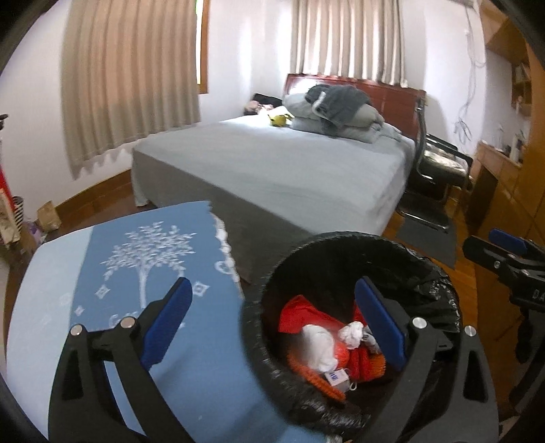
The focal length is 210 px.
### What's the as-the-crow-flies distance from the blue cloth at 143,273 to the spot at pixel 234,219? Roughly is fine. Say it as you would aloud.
forty-five centimetres

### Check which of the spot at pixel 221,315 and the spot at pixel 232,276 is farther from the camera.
the spot at pixel 232,276

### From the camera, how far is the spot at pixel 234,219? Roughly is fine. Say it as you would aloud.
seventy-four centimetres

